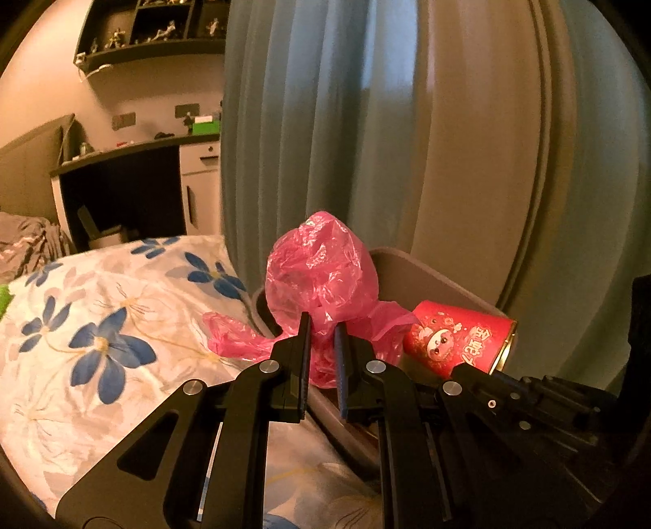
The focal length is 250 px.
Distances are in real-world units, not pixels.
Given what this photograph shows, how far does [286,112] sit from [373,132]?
0.25 meters

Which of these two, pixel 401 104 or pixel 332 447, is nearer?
pixel 332 447

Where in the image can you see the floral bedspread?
[102, 326]

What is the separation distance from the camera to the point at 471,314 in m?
0.16

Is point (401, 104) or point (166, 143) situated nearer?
point (401, 104)

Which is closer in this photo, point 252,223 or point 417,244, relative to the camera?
point 417,244

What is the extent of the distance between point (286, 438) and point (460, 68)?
1.602 ft

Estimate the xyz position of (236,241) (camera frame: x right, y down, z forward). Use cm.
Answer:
(-39.4, -8.2, 108.8)

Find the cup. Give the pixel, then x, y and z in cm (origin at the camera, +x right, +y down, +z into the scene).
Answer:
(460, 342), at (9.4, 5.7, 14.4)

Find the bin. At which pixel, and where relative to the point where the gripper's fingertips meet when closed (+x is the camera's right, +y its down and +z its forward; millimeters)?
(431, 277), offset (146, -11, 180)

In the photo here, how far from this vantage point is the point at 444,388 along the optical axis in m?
0.06

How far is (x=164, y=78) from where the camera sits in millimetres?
1038

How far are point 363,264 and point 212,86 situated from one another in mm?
1824

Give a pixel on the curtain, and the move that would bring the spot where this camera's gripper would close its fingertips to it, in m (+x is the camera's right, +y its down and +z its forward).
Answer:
(326,122), offset (0.007, -0.332, 0.352)

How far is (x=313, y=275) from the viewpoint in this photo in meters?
0.11

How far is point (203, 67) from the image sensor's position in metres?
1.15

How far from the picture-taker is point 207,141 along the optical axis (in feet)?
3.30

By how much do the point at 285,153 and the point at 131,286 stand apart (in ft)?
1.68

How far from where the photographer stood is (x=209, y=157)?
3.426 ft

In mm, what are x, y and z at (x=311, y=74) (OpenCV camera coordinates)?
(-28, -438, 470)

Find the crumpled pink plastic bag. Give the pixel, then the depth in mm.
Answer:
(322, 273), 113 mm

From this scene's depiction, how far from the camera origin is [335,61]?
408mm
